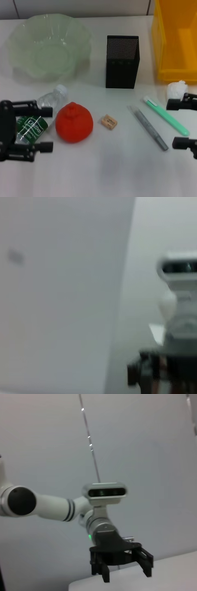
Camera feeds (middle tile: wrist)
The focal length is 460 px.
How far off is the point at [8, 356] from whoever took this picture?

The camera is separated from the point at [8, 356] by 87.1 centimetres.

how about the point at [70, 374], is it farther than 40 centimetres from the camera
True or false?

true

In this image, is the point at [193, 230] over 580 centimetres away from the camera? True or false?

false

